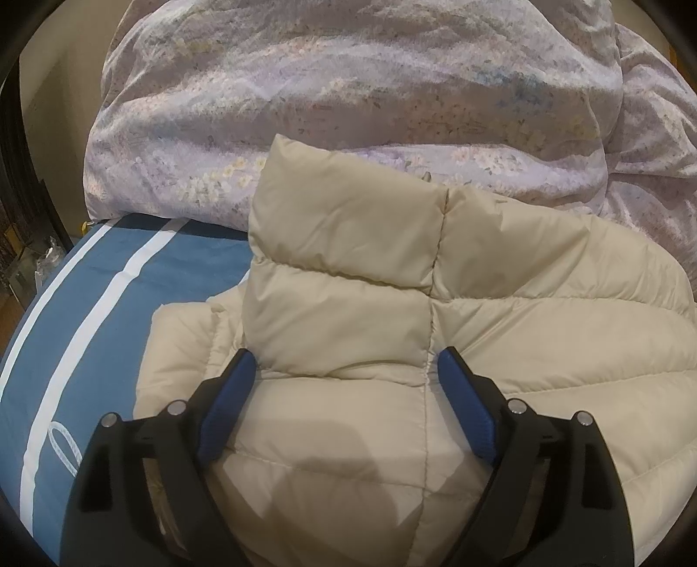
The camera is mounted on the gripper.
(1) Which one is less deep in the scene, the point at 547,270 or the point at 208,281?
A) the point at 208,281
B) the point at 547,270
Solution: B) the point at 547,270
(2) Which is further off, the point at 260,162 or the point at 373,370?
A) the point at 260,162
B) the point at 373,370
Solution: A) the point at 260,162
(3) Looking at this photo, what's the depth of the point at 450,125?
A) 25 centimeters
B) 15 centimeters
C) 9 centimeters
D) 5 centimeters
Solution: B) 15 centimeters
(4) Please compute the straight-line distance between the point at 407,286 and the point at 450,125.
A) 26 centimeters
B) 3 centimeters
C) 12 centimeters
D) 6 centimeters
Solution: C) 12 centimeters
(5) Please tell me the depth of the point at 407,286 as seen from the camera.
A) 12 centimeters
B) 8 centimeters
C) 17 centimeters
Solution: A) 12 centimeters
